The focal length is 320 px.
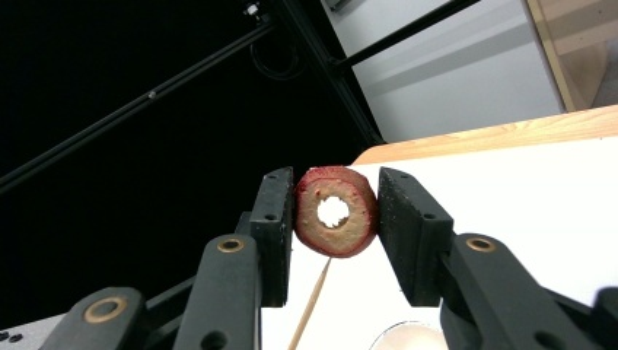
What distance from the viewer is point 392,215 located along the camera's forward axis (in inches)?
3.46

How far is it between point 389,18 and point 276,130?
2.444 feet

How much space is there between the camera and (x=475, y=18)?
4.217 ft

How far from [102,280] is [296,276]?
3.157 feet

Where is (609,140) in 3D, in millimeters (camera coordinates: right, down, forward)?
(272, -30, 284)

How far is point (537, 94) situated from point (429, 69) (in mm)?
460

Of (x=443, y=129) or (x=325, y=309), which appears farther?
(x=443, y=129)

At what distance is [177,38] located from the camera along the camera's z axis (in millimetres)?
1199

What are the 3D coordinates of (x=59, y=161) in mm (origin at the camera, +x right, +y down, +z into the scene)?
(-783, -42, 986)

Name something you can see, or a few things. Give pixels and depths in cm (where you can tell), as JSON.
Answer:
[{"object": "ring-shaped fruit slice", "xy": [335, 212]}, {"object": "skewer", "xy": [312, 301], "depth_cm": 34.0}]

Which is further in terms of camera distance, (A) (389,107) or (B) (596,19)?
(A) (389,107)

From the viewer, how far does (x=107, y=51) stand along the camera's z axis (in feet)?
3.524

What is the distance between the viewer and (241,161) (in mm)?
1330

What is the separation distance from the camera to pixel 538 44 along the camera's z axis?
1212mm

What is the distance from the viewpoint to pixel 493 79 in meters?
1.372

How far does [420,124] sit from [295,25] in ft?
2.749

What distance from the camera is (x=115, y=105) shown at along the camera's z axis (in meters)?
1.080

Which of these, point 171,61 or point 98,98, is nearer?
point 98,98
